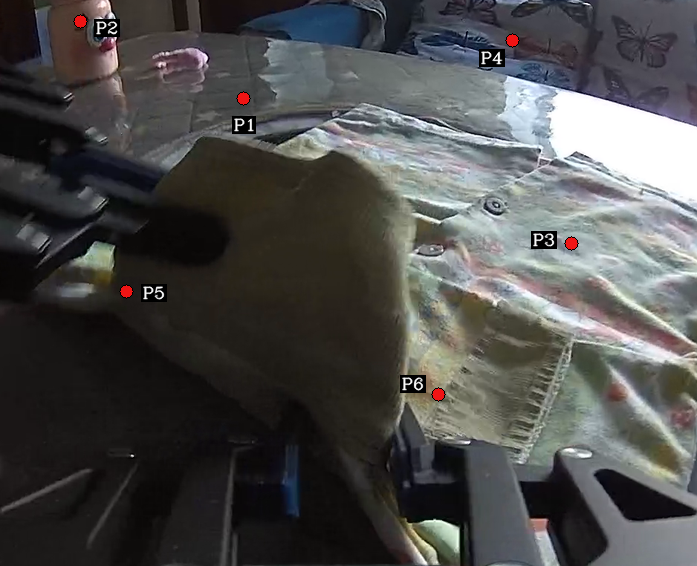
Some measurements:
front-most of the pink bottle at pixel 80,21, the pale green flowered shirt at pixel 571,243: The pale green flowered shirt.
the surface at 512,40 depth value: 1.649 meters.
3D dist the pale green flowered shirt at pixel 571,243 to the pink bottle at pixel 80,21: 0.580 meters.
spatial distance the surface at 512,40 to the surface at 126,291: 1.782 meters.
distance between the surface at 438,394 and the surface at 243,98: 0.397 meters.
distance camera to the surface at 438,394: 0.194 meters.
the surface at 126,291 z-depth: 0.183 meters.
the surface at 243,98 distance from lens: 0.502 meters.
